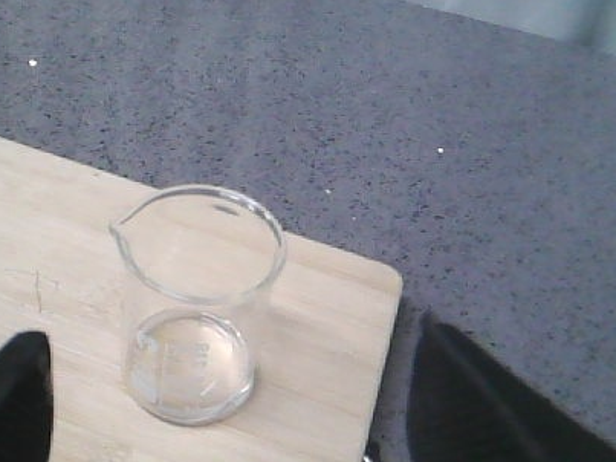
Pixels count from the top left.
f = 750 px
the depth at the spot at pixel [213, 115]?
Answer: 40.7 cm.
Assess if the spot at pixel [311, 139] is at a larger distance from the camera than the spot at pixel [306, 262]. Return a boolean.
Answer: true
What distance is the spot at pixel [561, 415] from the camera at?
Answer: The camera is 9.3 cm from the spot at pixel [561, 415].
Which of these is closer to the viewer: the spot at pixel [199, 164] or the spot at pixel [526, 158]?
Answer: the spot at pixel [199, 164]
Camera distance of the spot at pixel [580, 268]?
Answer: Roughly 36.5 cm.
